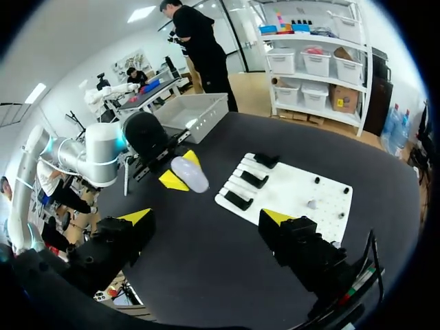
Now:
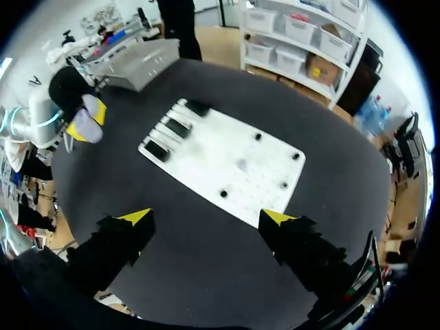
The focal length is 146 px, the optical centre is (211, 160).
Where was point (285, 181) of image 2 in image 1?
[342, 212]
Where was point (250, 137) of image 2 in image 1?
[311, 181]
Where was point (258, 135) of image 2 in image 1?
[317, 178]
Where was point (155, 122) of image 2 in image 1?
[227, 174]
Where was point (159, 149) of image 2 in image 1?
[239, 199]
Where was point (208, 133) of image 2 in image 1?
[278, 182]
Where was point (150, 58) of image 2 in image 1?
[207, 112]
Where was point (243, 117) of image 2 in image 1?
[302, 165]
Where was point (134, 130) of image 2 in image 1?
hidden
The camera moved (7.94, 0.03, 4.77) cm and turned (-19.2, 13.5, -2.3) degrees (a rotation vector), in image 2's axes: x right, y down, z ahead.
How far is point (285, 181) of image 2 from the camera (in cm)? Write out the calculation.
Same point in image 1: (342, 212)
Lens distortion: too large to triangulate
Depth ≈ 21.9 cm
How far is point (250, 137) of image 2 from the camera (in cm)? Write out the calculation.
Same point in image 1: (311, 181)
Lens distortion: too large to triangulate
Depth ≈ 25.8 cm
